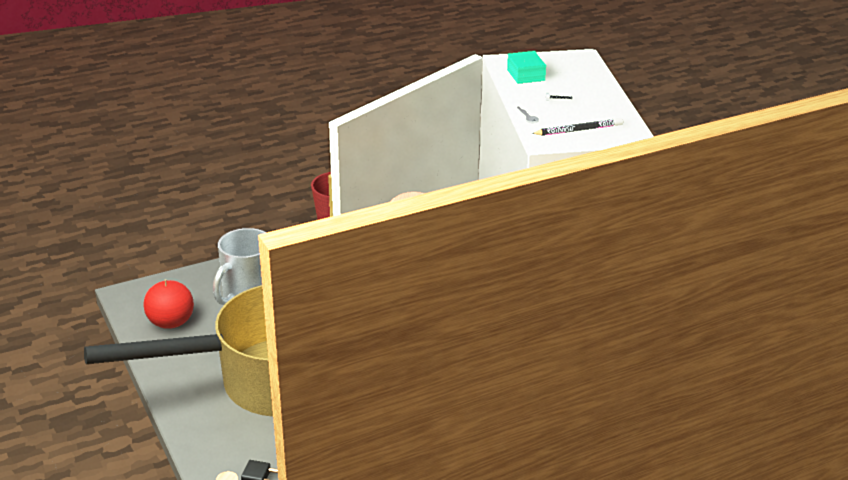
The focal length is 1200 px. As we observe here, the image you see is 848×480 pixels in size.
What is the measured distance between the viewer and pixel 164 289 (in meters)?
1.672

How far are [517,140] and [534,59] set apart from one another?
18.2 centimetres

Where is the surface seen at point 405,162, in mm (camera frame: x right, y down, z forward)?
(-26, -110, 1698)

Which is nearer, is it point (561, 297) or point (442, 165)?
point (561, 297)

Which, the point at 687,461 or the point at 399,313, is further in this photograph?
the point at 687,461

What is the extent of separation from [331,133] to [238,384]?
1.141 feet

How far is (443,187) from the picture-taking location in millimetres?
1791

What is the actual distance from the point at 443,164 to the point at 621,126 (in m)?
0.312

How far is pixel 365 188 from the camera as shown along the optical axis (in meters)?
1.652

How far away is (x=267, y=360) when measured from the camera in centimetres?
149.3

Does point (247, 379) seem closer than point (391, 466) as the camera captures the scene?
No

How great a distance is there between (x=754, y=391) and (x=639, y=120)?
1.773ft

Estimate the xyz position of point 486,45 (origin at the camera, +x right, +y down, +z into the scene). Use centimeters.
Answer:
(22.5, -70.0, 430.5)

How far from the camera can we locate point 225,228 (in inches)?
128.59

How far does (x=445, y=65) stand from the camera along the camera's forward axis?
416.0cm

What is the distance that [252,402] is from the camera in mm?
1542

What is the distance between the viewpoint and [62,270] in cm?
309.2
